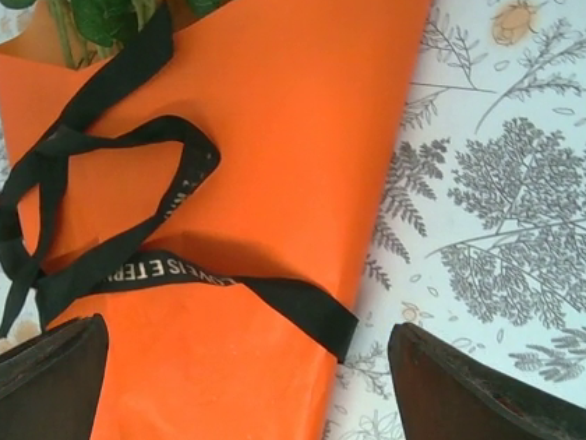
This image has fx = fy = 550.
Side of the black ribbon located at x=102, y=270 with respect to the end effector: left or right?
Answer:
left
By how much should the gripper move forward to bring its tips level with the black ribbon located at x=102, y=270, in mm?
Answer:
148 mm
